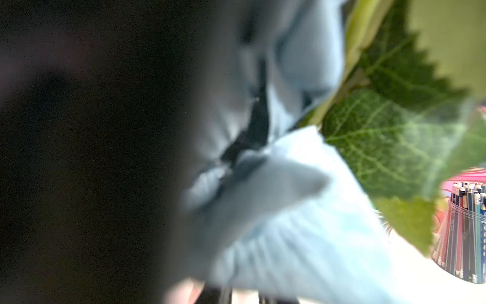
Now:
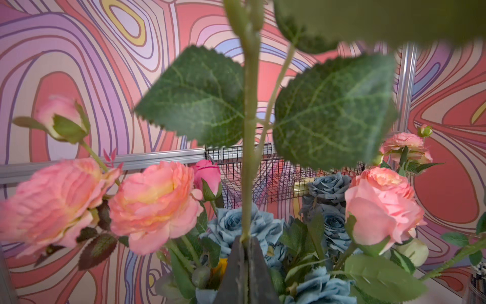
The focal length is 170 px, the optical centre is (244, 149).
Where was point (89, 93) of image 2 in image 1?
out of view
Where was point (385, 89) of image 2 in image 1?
moved
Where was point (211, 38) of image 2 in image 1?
out of view
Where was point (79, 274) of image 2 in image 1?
out of view
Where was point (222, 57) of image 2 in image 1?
moved
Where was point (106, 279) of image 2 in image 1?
out of view
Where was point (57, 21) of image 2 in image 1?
out of view
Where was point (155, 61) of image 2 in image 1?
out of view
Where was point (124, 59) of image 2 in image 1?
out of view
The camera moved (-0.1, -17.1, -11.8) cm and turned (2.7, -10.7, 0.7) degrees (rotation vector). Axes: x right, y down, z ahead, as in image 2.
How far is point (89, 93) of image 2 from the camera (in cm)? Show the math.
In image 1: out of view, so can't triangulate
Depth ~ 36.7 cm
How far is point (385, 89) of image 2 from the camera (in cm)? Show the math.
In image 1: it moved, so can't triangulate
Depth ~ 5.2 cm
